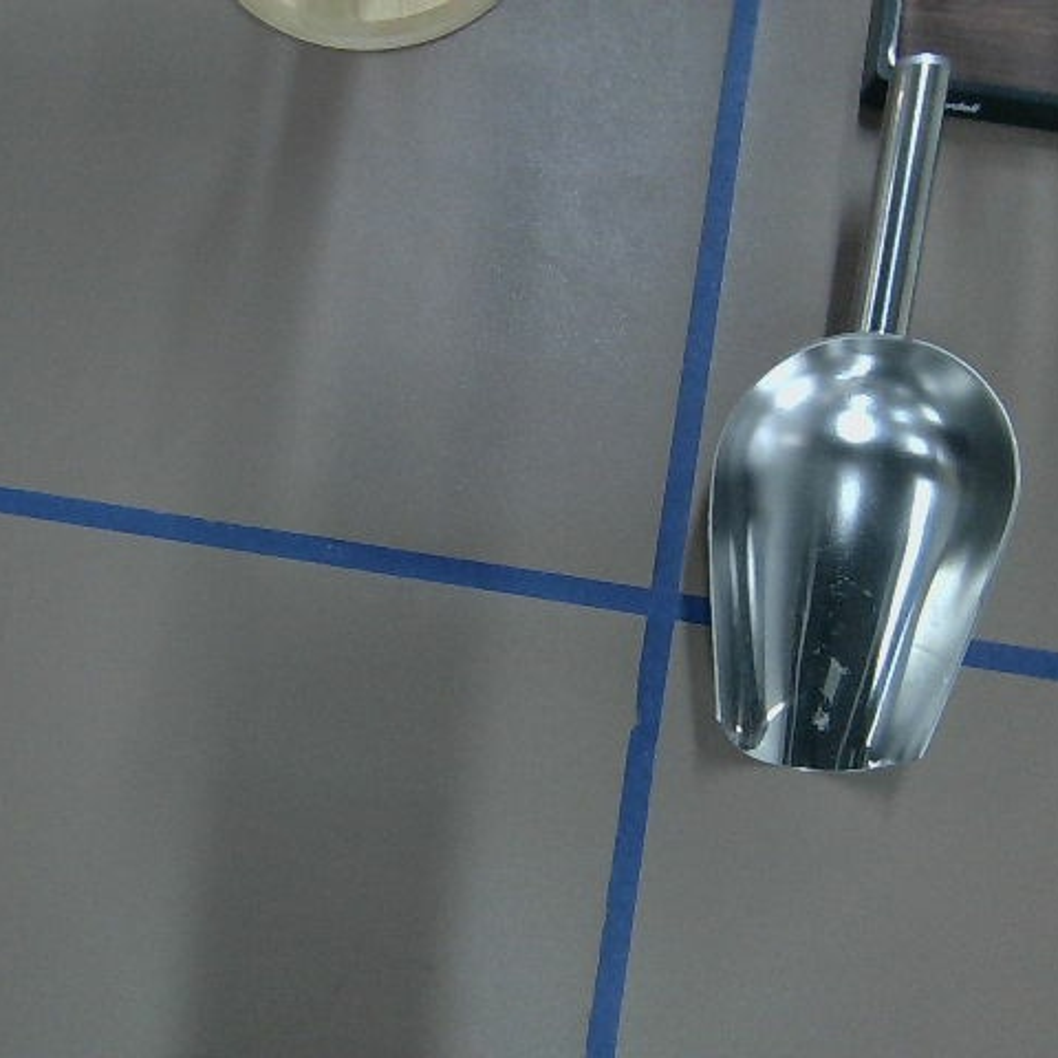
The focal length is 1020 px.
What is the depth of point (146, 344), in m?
0.393
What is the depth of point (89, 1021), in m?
0.359
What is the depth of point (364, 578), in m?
0.376
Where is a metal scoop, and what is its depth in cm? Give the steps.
Pixel: (865, 483)
Edge pixels: (762, 379), (1017, 464)
Span in pixels = √((1017 − 762)² + (464 − 379)²) = 269 px
True span ≈ 8.5 cm
Distance from the camera = focal length × true span ÷ span in pixels = 1020 × 8.5 ÷ 269 = 32.2 cm
